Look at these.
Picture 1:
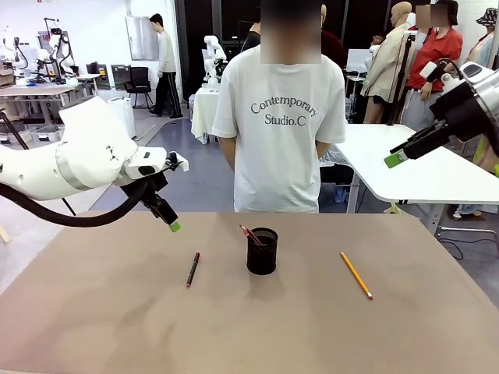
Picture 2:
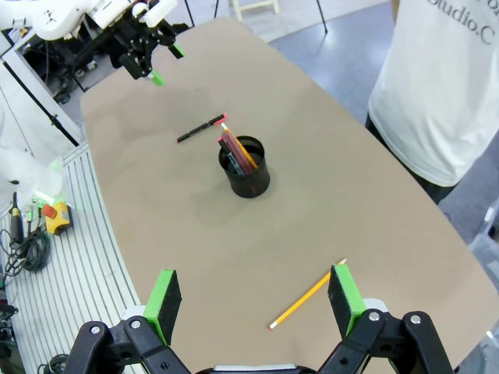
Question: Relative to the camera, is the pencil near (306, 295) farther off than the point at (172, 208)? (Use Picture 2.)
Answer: Nope

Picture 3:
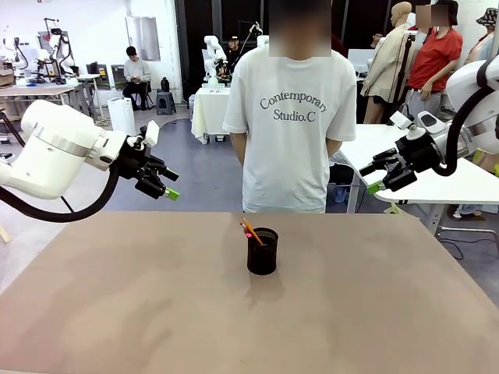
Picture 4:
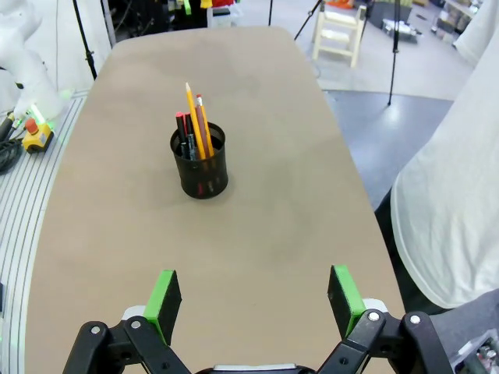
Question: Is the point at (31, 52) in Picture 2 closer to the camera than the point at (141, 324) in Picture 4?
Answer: Nope

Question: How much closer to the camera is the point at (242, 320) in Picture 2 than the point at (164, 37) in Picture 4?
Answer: 348 mm

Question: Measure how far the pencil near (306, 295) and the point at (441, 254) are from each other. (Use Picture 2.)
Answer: 277 mm

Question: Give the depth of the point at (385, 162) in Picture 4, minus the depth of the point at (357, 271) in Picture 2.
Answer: 1334 mm

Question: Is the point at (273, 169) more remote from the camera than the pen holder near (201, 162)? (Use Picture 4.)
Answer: Yep

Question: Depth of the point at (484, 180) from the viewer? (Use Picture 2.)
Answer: 1399 mm

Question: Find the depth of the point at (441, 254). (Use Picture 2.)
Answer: 449 mm

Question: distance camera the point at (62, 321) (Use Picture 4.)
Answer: 333 mm

